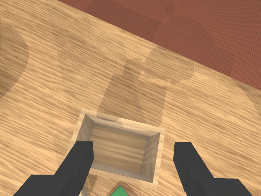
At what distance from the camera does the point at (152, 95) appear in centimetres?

Roughly 29.7 cm.

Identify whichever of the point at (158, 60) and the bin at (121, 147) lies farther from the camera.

The point at (158, 60).

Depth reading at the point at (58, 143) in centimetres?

Roughly 25.0 cm.

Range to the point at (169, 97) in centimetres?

Roughly 29.9 cm.

